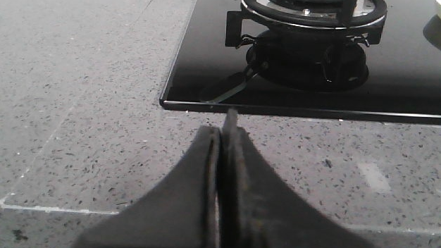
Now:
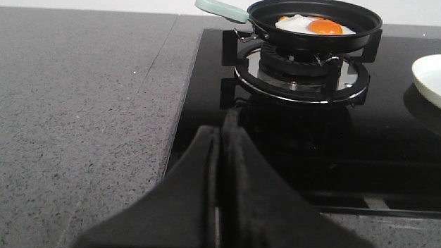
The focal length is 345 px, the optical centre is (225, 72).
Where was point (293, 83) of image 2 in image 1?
[306, 10]
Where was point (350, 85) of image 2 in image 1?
[367, 13]
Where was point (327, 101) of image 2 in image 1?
[343, 27]
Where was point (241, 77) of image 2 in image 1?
[248, 7]
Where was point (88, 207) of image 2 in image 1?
[82, 113]
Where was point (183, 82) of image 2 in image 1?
[186, 13]
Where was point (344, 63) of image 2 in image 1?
out of view
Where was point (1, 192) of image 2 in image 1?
out of view
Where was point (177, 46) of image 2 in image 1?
out of view
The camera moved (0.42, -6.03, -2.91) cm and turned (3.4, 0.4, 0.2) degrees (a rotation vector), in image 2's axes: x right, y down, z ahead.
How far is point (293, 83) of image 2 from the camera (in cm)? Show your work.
Match in image 1: (306, 10)
Lens distortion: small
Corrected for the turn = (306, 10) rotated by (-3.4, -0.4, -0.2) degrees = (303, 31)
Shift in y = 31 - 83 = -52 px
Pixels from centre = 31 - 72 = -41 px
Depth = (focal length * move down - pixels from centre * move ahead) / shift = (345 * (-6.03) - (-41) * (-2.91)) / (-52) = (-2080.35 - 119.31) / (-52) = -2199.66 / (-52) = 42.3 cm
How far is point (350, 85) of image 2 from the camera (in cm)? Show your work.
Match in image 1: (367, 13)
Lens distortion: small
Corrected for the turn = (367, 13) rotated by (-3.4, -0.4, -0.2) degrees = (363, 34)
Shift in y = 34 - 85 = -51 px
Pixels from centre = 34 - 72 = -38 px
Depth = (focal length * move down - pixels from centre * move ahead) / shift = (345 * (-6.03) - (-38) * (-2.91)) / (-51) = (-2080.35 - 110.58) / (-51) = -2190.93 / (-51) = 43.0 cm
